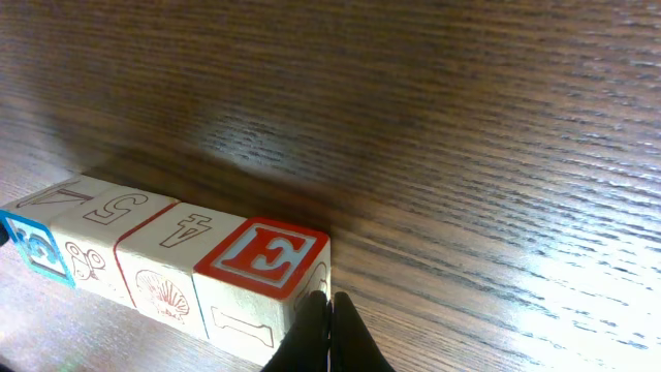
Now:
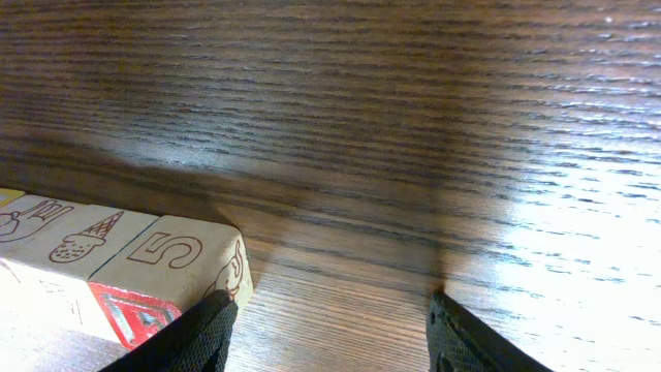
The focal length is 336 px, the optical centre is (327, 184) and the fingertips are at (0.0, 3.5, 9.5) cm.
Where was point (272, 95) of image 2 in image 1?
[348, 131]
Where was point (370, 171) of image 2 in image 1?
[423, 210]
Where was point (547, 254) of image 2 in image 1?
[576, 311]
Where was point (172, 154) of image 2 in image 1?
[242, 166]
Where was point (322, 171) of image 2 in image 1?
[379, 203]
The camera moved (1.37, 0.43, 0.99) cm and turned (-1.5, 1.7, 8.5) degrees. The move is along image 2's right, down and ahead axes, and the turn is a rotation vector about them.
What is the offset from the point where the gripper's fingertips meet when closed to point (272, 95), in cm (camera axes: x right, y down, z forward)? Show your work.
In image 1: (348, 131)
Lens distortion: small
Corrected for the turn = (348, 131) rotated by (1.5, -1.7, -8.5) degrees = (329, 120)
Parallax in x = 329 - 272 = 57 px
Pixels from centre = 329 - 327 = 2 px
Depth = (focal length × move right - pixels from centre × move ahead) / parallax = (336 × 1.37 - 2 × 0.99) / 57 = (460.32 - 1.98) / 57 = 458.34 / 57 = 8.0 cm
Right of the camera = (x - centre x) × depth / focal length = (272 - 327) × 8.0 / 336 = -1.3 cm
Down from the camera = (y - centre y) × depth / focal length = (95 - 184) × 8.0 / 336 = -2.1 cm
Offset = (right, down, depth) - fingertips = (-1.3, -2.1, 8.0) - (0.0, 3.5, 9.5) = (-1.3, -5.6, -1.5) cm
If I closed now, would that point be between the fingertips? no
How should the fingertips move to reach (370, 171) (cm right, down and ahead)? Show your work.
In image 1: (423, 210)
Lens distortion: small
Corrected for the turn = (423, 210) rotated by (1.5, -1.7, -8.5) degrees = (414, 187)
Parallax in x = 414 - 370 = 44 px
Pixels from centre = 414 - 327 = 87 px
Depth = (focal length × move right - pixels from centre × move ahead) / parallax = (336 × 1.37 - 87 × 0.99) / 44 = (460.32 - 86.13) / 44 = 374.19 / 44 = 8.5 cm
Right of the camera = (x - centre x) × depth / focal length = (370 - 327) × 8.5 / 336 = 1.1 cm
Down from the camera = (y - centre y) × depth / focal length = (171 - 184) × 8.5 / 336 = -0.3 cm
Offset = (right, down, depth) - fingertips = (1.1, -0.3, 8.5) - (0.0, 3.5, 9.5) = (1.1, -3.8, -1.0) cm
If I closed now, would that point be between the fingertips? no
